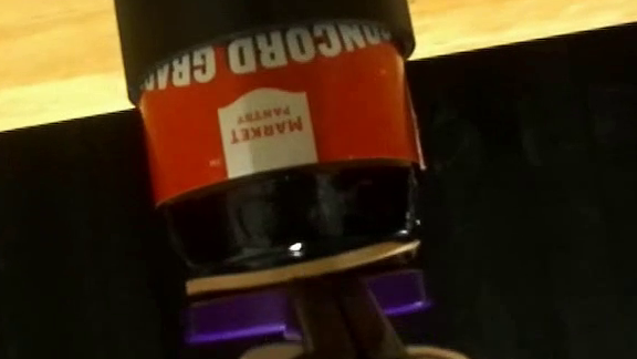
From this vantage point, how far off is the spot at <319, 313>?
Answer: Looks like 145 mm.
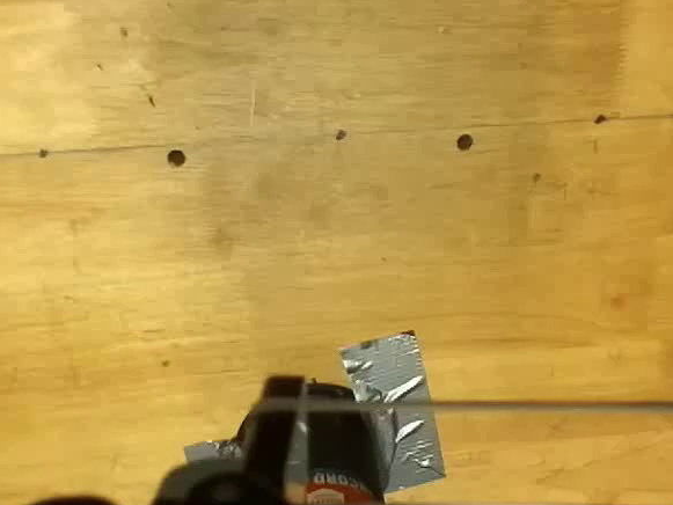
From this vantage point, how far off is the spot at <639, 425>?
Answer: Looks like 578 mm.
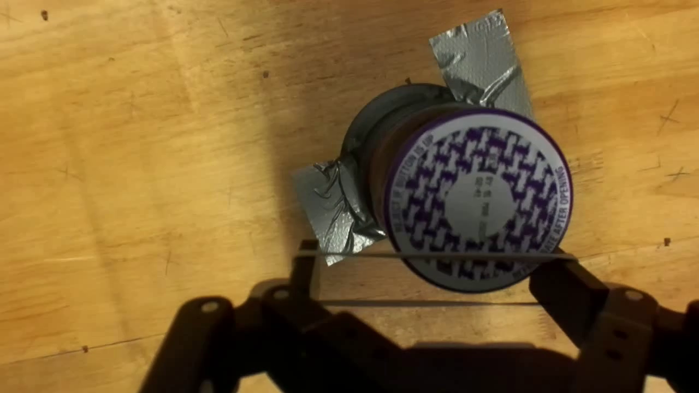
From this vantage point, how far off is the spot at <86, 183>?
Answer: Looks like 274 mm.
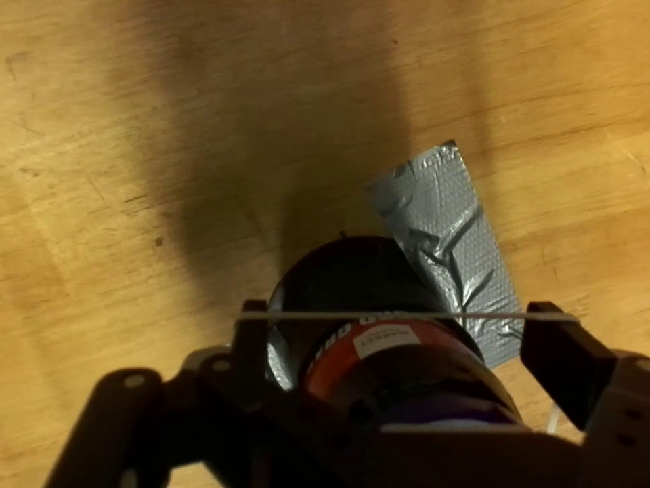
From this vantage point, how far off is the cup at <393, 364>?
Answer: Looks like 160 mm.
